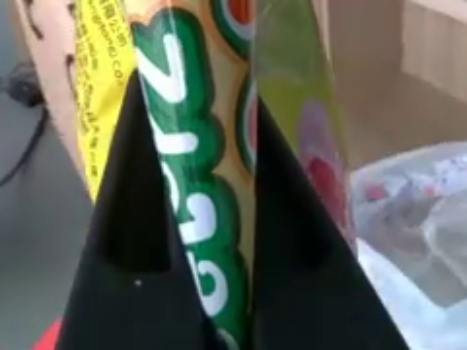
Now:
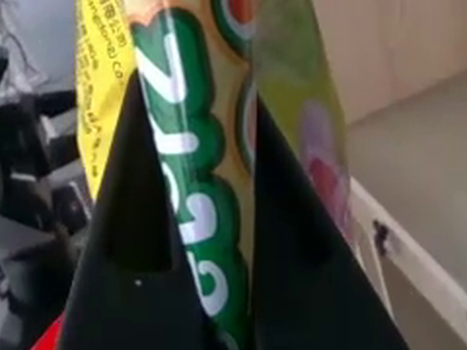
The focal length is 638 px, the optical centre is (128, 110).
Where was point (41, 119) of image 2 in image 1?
out of view
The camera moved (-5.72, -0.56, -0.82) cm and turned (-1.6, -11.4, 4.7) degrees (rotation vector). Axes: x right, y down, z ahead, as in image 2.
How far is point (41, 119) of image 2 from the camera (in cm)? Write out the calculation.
Same point in image 1: out of view, so can't triangulate
Estimated depth ≈ 70.3 cm
